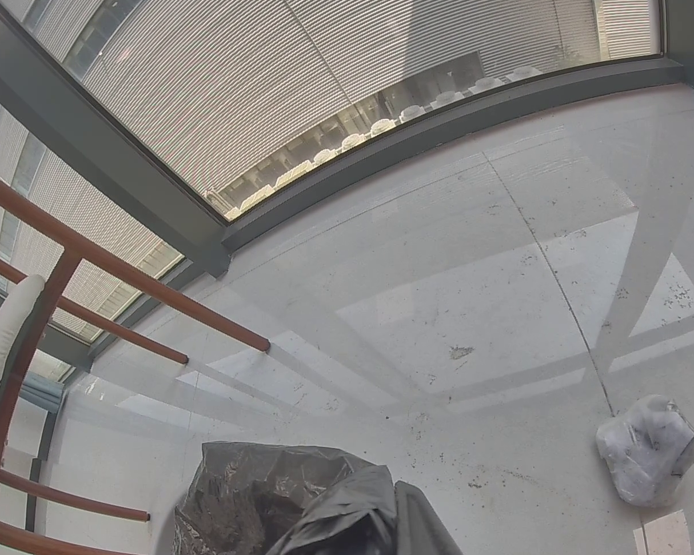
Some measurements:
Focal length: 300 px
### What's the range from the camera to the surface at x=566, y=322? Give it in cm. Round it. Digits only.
31

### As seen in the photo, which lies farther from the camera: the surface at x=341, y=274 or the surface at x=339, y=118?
surface at x=339, y=118

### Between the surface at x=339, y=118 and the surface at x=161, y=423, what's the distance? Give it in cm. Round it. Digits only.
91

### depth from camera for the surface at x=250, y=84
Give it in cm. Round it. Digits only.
66

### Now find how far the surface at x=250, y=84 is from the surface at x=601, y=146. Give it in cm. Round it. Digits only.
77

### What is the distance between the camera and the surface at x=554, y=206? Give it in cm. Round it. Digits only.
42

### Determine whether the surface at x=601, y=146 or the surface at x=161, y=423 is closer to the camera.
surface at x=601, y=146

